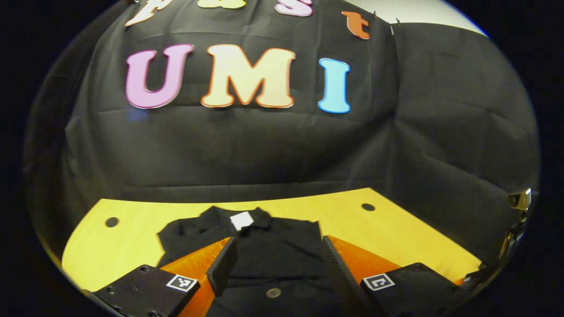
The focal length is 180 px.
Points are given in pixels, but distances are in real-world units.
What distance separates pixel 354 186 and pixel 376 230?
20.74 inches

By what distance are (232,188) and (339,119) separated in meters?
0.576

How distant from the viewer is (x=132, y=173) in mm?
509

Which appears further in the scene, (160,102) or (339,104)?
(339,104)

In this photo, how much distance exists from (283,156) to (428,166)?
0.854 metres

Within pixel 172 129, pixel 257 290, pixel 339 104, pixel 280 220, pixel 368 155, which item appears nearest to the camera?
pixel 257 290

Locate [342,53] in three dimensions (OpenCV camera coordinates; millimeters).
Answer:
(275, -541, 613)

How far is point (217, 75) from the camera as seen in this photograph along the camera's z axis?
53.1 cm

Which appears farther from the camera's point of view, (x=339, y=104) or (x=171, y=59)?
(x=339, y=104)

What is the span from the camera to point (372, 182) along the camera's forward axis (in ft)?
3.109

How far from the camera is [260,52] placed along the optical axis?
540 mm

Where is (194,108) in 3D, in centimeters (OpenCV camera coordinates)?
(-31.5, -20.7, 54.7)

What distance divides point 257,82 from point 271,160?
35.6 cm

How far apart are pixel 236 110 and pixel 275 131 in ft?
0.584

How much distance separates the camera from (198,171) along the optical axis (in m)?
0.612

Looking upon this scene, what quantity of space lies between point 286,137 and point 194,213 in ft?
1.527

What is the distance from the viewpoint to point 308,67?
0.607 meters

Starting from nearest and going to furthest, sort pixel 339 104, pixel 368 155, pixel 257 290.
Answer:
pixel 257 290
pixel 339 104
pixel 368 155

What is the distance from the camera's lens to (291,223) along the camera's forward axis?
42.2 cm

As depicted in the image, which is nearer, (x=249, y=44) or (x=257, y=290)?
(x=257, y=290)

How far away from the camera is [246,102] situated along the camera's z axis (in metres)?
0.601

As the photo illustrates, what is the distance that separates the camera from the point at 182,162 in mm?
582

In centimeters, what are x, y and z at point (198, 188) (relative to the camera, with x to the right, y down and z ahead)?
(-33.2, 13.2, 62.7)
